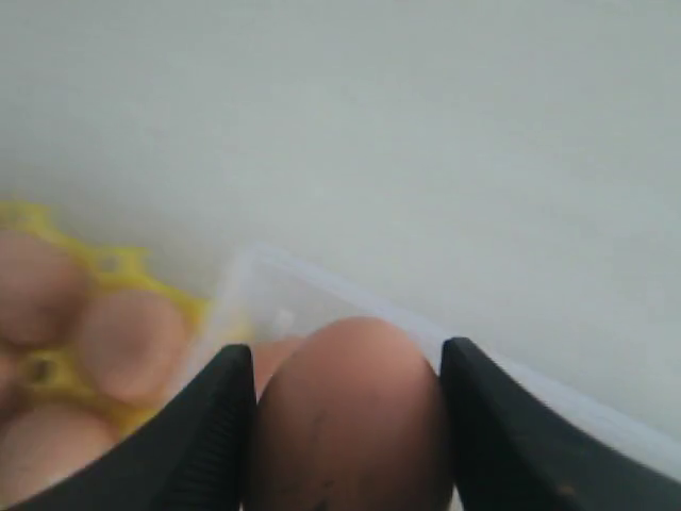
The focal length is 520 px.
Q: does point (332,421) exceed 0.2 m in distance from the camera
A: No
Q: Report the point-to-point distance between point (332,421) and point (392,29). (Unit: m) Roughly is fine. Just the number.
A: 0.25
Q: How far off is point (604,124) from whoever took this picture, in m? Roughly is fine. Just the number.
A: 0.26
